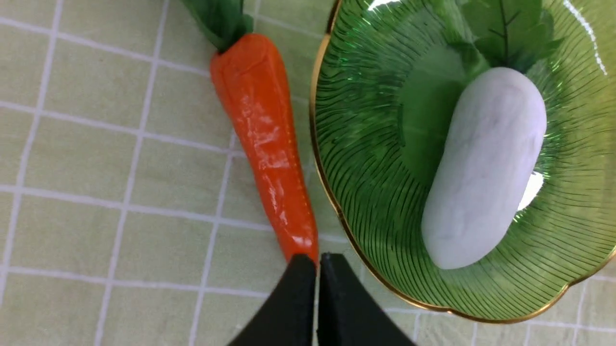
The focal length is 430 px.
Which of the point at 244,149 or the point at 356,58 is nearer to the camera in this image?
the point at 244,149

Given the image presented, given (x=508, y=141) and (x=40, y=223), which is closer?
(x=40, y=223)

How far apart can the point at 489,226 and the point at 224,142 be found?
6.30 inches

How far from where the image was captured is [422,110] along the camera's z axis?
0.289 meters

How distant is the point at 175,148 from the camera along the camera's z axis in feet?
0.791

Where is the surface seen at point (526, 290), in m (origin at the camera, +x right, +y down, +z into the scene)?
(0.141, 0.073, 0.284)

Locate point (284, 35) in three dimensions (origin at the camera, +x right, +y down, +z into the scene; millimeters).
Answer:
(-16, -86, 261)

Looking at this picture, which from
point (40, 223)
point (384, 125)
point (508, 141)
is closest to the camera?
point (40, 223)

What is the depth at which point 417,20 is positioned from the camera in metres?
0.278

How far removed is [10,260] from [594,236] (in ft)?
1.164

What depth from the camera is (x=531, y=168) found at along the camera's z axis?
10.08 inches

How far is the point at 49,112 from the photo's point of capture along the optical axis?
221 mm

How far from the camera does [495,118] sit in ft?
0.806

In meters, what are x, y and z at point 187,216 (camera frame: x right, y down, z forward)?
(-0.069, 0.021, 0.243)

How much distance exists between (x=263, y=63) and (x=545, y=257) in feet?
0.756

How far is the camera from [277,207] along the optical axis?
0.767 ft

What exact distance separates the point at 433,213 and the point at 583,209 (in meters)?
0.134

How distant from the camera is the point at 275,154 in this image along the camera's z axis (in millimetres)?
226

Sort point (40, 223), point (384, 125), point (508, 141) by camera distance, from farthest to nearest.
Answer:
point (384, 125)
point (508, 141)
point (40, 223)

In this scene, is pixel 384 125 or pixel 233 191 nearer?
pixel 233 191

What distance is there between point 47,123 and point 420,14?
0.732 ft

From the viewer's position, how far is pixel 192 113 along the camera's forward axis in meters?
0.244

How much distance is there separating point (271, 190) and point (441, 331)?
16.4cm
